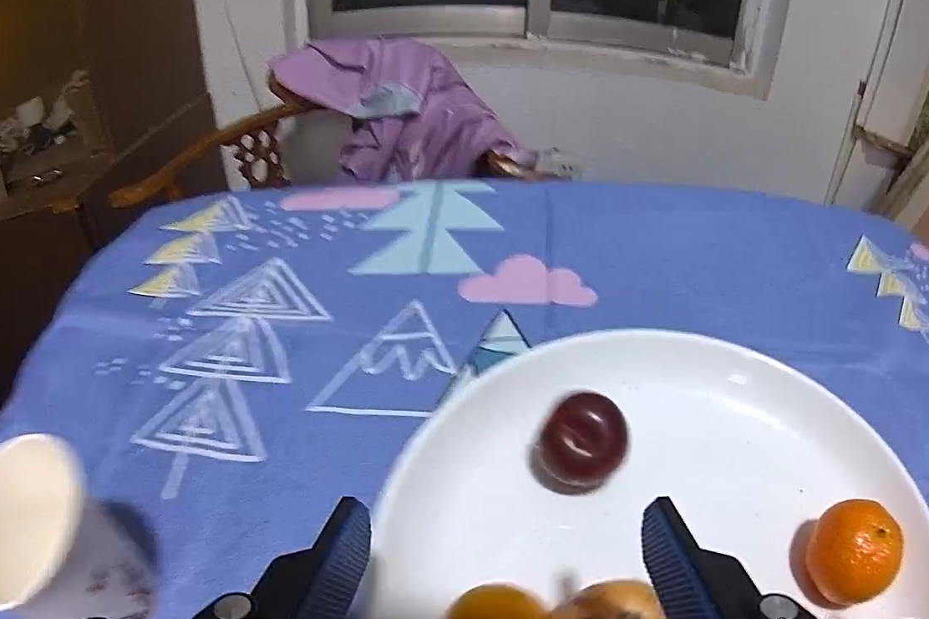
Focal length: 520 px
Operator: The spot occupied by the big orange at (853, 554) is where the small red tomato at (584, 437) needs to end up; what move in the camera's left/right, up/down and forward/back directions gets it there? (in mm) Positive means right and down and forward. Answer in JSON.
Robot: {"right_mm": 110, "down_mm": 48, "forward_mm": -38}
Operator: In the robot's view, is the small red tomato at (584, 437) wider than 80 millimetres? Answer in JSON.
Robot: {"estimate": false}
